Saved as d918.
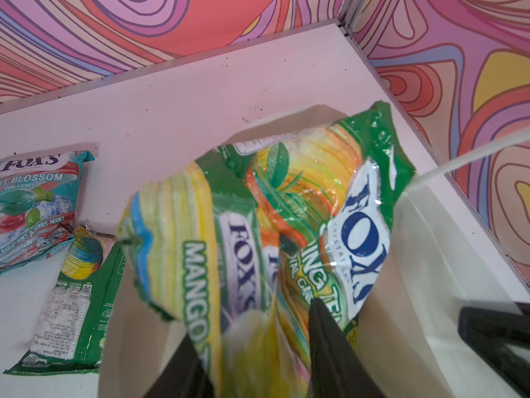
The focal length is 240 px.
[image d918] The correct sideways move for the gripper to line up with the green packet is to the left.
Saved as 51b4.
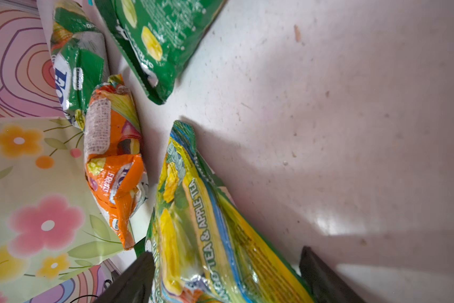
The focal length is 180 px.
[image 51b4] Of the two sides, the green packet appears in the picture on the left.
